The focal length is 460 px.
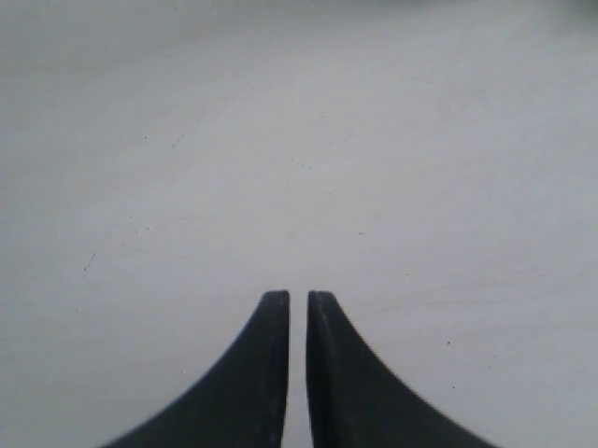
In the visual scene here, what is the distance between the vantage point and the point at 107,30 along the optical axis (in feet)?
1.12

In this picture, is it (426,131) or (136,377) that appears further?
(136,377)

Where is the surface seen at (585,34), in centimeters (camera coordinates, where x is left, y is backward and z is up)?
(-17.2, -27.7, 10.1)

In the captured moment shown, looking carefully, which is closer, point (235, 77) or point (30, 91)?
point (235, 77)

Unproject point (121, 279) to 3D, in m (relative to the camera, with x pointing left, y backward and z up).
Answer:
(0.136, -0.358, -0.059)

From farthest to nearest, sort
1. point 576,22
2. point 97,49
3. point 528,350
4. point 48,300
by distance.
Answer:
point 48,300, point 97,49, point 528,350, point 576,22

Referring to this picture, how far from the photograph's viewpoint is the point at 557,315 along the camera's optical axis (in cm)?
29.4

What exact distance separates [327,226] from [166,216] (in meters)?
0.12

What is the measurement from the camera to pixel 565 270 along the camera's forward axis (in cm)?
29.0

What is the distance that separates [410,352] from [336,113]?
0.17m

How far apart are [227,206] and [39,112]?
0.17 meters

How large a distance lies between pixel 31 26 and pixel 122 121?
0.10 m

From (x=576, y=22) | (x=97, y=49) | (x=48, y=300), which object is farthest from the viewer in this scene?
(x=48, y=300)

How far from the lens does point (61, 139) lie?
35.8 centimetres

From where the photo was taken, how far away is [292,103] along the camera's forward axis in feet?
1.04

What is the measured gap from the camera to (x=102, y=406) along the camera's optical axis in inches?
14.66

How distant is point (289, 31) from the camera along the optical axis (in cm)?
31.4

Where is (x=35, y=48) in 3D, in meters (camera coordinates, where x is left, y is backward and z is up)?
(0.201, -0.356, 0.119)

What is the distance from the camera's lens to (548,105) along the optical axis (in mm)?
285

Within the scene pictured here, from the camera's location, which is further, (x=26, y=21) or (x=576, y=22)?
(x=26, y=21)

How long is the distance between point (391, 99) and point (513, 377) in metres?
0.20

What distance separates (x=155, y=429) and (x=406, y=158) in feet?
0.88

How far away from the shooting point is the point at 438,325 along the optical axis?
31.0 cm
